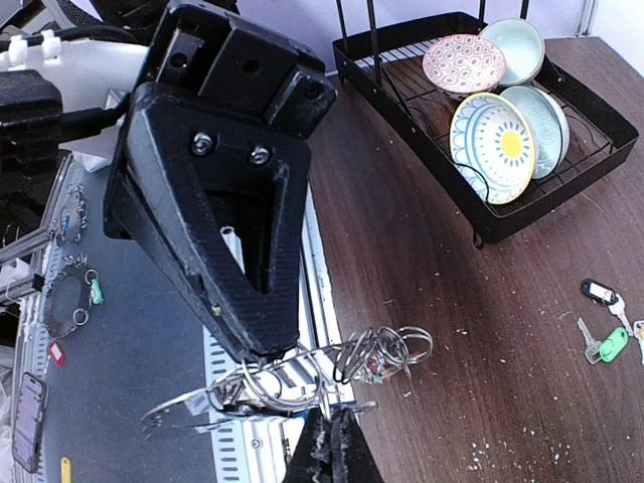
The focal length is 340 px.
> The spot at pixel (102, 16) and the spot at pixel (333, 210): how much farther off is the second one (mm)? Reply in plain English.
Behind the spot at pixel (102, 16), at a greater camera distance, sits the spot at pixel (333, 210), by 309 millimeters.
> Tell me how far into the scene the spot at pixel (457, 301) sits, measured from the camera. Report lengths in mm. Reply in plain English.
The camera's distance to the spot at pixel (457, 301) comes out to 336 millimeters.
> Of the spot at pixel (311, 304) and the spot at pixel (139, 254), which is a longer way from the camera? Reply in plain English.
Between the spot at pixel (139, 254) and the spot at pixel (311, 304), the one that lies farther from the camera is the spot at pixel (139, 254).
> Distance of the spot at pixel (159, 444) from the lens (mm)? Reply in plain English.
In this image, the depth of the spot at pixel (159, 444) is roughly 319 millimeters.
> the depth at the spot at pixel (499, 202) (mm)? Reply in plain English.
From the viewpoint of this photo, the spot at pixel (499, 202) is 336 millimeters away.
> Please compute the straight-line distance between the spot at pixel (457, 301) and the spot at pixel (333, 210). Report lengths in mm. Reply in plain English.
The actual distance between the spot at pixel (457, 301) and the spot at pixel (333, 210) is close to 183 millimeters.
